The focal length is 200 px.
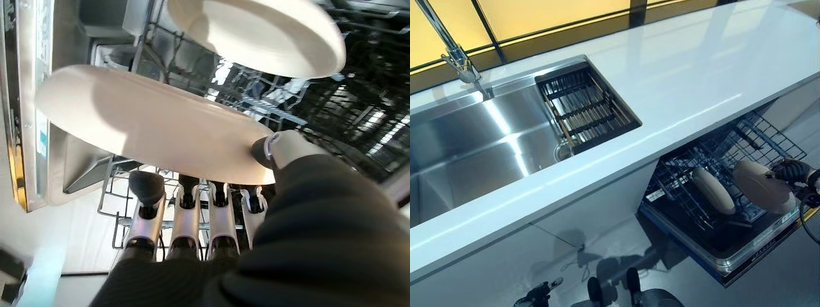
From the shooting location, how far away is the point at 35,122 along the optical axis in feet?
0.968
